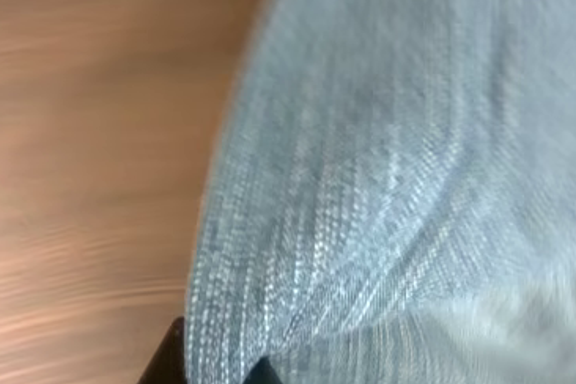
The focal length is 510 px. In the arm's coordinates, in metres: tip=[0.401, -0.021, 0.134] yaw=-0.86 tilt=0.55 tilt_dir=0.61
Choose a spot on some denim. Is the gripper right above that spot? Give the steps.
Denim: pixel (461, 257)
Spot straight below the gripper: (199, 265)
Offset right in the image: about 0.121 m
Offset up in the image: about 0.004 m
Image right, in the arm's axes = (cos(yaw), sin(yaw)) = (cos(-0.86), sin(-0.86)) = (0.652, -0.758)
Image up, in the arm's axes = (-sin(yaw), cos(yaw)) = (0.758, 0.652)
Move = offset right * image right + offset up * image up = 0.121 * (0.652, -0.758) + 0.004 * (0.758, 0.652) = (0.082, -0.089) m
Goal = tip + move = (0.401, -0.021) + (0.082, -0.089) = (0.483, -0.110) m
Distance to move = sqrt(0.082^2 + (-0.089)^2) = 0.121 m
Lined up (within 0.02 m)? 0.121 >= 0.02, so no
